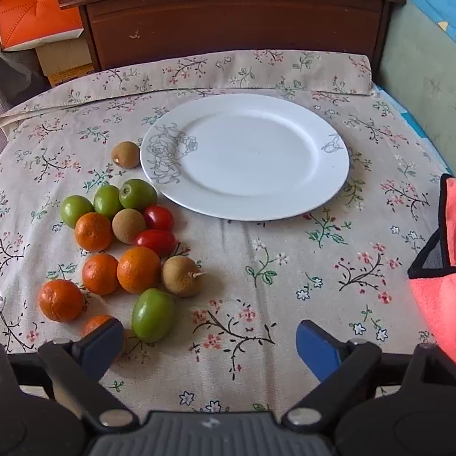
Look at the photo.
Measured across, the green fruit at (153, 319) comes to 2.8 cm.
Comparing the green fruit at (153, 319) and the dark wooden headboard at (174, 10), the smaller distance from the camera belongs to the green fruit.
